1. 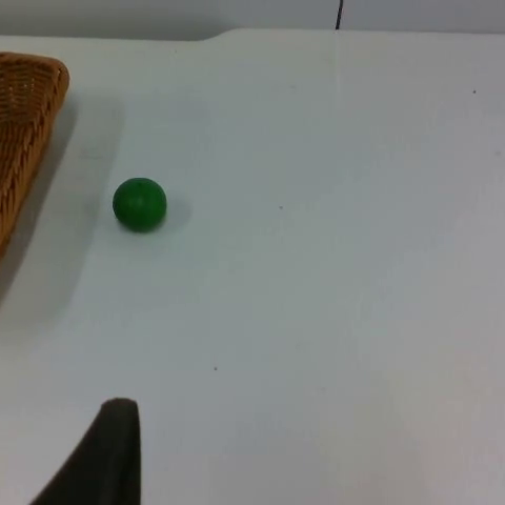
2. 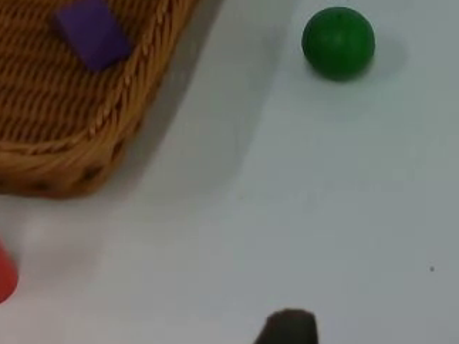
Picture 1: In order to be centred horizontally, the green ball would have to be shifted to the right.
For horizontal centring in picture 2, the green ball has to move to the left.
